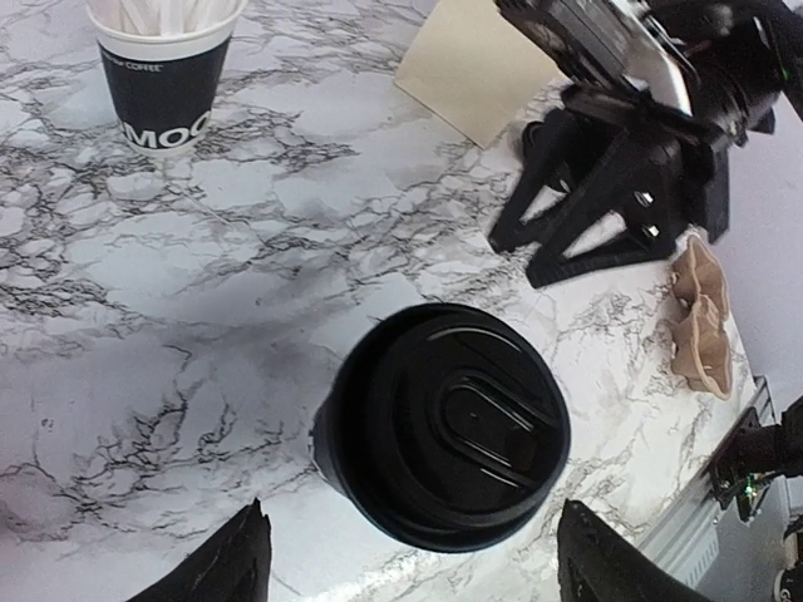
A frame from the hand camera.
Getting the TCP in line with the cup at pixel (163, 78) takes 12.9 cm left and 12.5 cm up.
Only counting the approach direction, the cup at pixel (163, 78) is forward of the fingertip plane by 14.3 cm.
